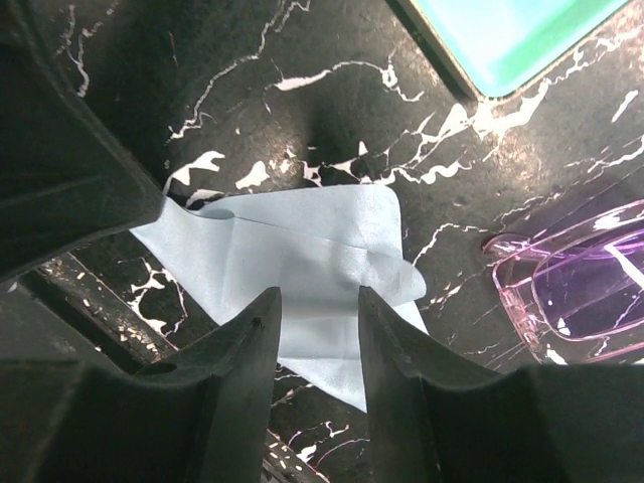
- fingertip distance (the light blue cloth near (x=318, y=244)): 2.1 centimetres
